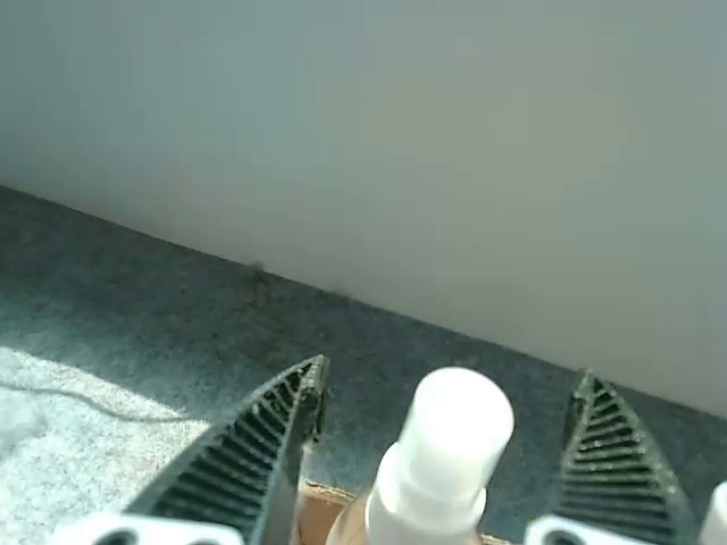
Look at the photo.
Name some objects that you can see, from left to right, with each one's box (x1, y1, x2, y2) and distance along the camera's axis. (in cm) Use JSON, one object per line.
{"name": "brown cardboard box", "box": [299, 483, 512, 545], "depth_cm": 18.5}
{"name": "white capped bottle", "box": [327, 368, 513, 545], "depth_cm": 9.2}

